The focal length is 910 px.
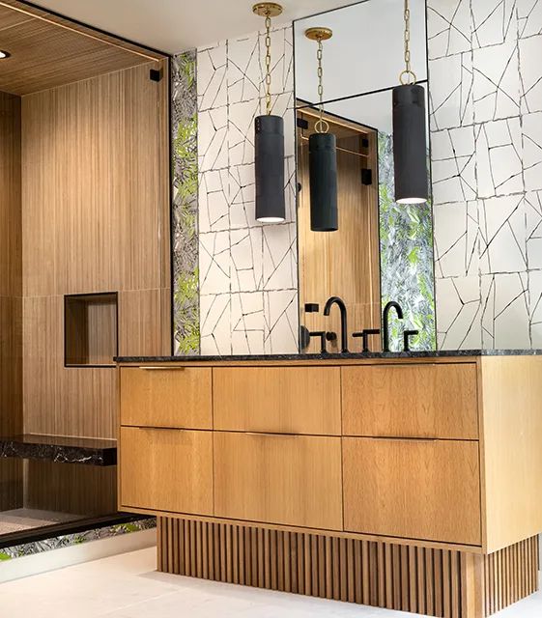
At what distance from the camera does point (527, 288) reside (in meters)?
3.30

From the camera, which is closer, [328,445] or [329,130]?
[328,445]

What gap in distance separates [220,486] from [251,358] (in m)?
0.48

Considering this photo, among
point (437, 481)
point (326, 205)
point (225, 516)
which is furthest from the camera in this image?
point (326, 205)

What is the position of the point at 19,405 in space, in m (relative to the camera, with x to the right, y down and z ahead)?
(-1.02, 0.39, 3.67)

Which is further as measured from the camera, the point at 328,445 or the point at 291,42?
the point at 291,42

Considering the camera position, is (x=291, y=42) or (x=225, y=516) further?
(x=291, y=42)

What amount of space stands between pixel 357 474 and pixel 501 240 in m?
1.09

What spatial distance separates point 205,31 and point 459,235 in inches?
61.4

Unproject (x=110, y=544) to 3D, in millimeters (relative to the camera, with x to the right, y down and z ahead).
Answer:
(-694, 1018, 3924)

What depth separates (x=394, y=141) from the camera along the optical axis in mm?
3498

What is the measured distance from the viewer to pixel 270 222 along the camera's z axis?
13.2 feet

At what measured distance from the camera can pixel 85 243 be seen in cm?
405

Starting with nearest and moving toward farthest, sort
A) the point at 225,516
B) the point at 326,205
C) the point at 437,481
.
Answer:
the point at 437,481 → the point at 225,516 → the point at 326,205

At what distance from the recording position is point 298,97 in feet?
13.0

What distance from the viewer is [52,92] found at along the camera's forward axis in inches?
152

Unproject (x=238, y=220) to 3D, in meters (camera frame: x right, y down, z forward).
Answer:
(-0.15, -0.40, 4.15)

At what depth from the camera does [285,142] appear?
13.1ft

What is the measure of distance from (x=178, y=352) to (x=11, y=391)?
35.5 inches

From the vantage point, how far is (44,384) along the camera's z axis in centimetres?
379

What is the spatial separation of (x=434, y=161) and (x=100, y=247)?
1.54 m

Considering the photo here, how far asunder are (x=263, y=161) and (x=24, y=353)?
128 centimetres

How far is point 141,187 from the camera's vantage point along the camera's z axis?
14.0 ft
